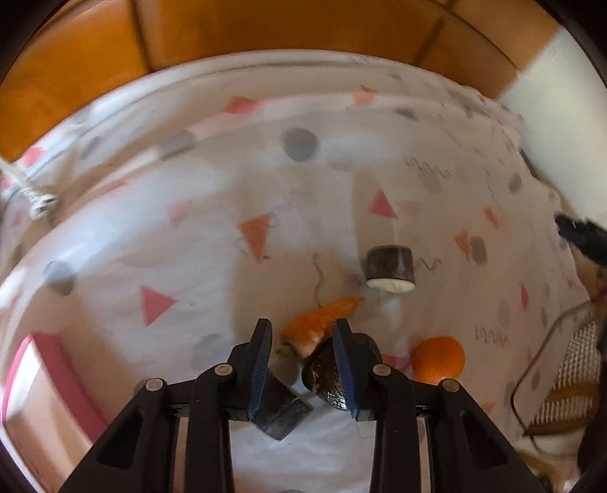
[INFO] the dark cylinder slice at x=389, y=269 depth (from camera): 14 centimeters
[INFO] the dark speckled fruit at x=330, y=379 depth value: 12 centimeters
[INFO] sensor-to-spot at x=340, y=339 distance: 9 centimeters
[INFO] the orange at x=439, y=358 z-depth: 12 centimeters
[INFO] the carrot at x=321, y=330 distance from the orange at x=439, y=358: 8 centimeters
